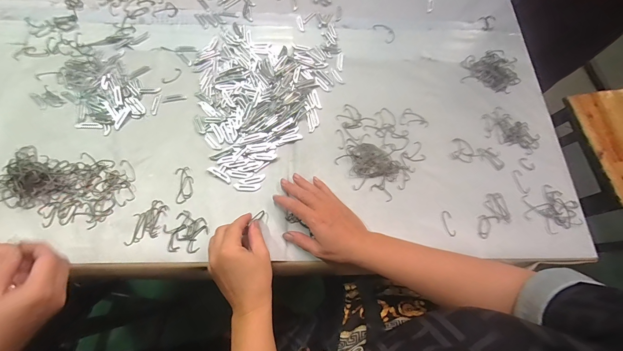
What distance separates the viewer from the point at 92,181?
0.441m

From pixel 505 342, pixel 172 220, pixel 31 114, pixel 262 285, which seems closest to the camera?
pixel 505 342

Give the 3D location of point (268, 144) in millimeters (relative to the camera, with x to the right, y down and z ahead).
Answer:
(-71, -51, 468)

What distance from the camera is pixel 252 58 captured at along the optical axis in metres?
0.532

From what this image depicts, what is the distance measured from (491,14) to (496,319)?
0.640 m

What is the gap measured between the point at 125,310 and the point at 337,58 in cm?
106.9

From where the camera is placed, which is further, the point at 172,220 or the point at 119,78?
the point at 119,78

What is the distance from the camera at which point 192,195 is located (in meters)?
0.441

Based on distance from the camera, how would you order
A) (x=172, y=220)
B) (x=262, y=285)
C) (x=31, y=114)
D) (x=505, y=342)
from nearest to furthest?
(x=505, y=342)
(x=262, y=285)
(x=172, y=220)
(x=31, y=114)

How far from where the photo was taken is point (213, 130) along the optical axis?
475 millimetres

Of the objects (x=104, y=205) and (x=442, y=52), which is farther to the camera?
(x=442, y=52)

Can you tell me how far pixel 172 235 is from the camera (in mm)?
419

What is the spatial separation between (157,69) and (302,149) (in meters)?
0.312

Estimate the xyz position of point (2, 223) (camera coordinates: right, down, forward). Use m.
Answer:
(-0.455, 0.071, 0.416)

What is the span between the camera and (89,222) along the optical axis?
0.420 meters

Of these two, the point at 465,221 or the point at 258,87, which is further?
the point at 258,87

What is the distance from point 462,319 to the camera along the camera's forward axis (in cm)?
24.6

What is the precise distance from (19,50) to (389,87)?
26.81 inches

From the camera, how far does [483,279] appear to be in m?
0.333

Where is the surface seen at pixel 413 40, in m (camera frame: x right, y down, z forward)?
(0.204, -0.270, 0.562)

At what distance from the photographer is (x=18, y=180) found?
16.34 inches

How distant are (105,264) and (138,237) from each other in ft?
0.167

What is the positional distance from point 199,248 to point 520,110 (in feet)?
1.947
